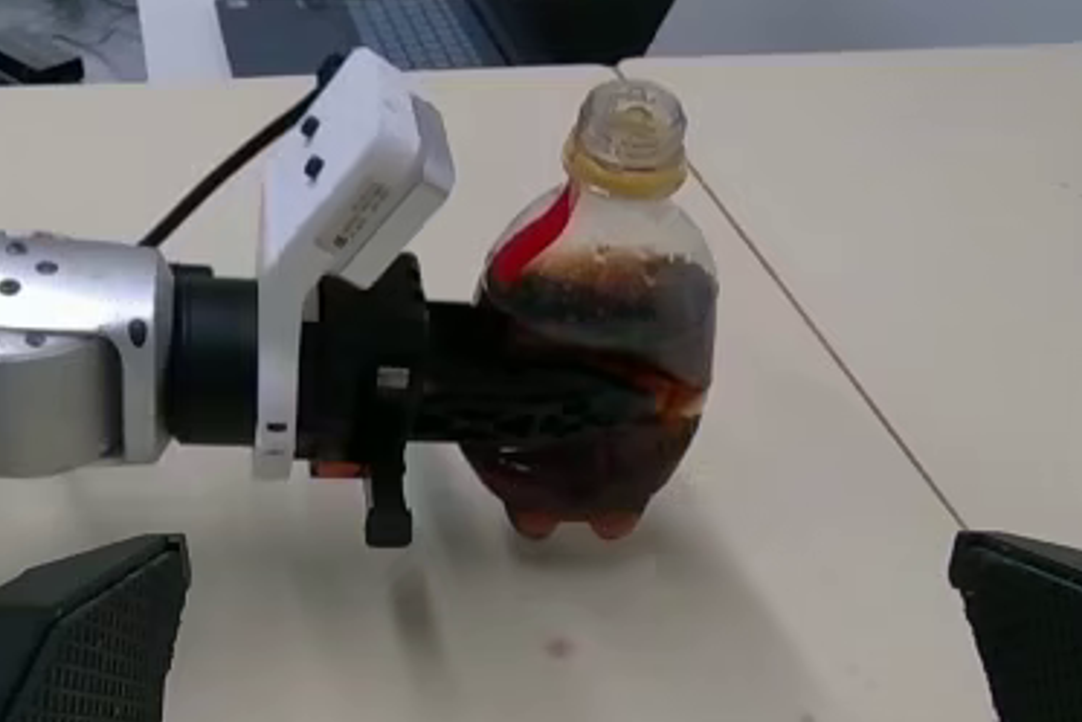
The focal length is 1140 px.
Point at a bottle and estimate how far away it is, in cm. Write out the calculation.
Pixel: (601, 274)
Edge pixels: (476, 301), (714, 319)
Size in pixels = sqrt((714 - 476)**2 + (319 - 301)**2) = 239 px
Physical size ~ 6.4 cm
Distance = focal length * physical size / size in pixels = 1140 * 6.4 / 239 = 30.5 cm
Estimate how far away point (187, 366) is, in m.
0.292
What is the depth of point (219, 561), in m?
0.359
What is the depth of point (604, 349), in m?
0.307
